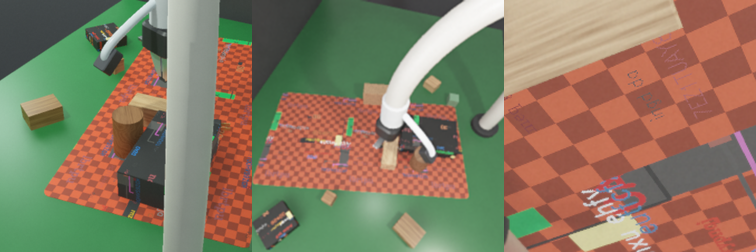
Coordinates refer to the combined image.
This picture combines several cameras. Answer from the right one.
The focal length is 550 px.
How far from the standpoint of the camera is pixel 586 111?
22.2 centimetres

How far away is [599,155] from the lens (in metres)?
0.242

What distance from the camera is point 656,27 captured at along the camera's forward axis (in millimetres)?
140

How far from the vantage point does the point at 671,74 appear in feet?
0.700

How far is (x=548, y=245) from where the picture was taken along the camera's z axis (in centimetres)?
29.0

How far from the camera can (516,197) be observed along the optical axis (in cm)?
25.7

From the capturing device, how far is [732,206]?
11.16 inches

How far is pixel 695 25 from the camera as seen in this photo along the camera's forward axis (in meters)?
0.198
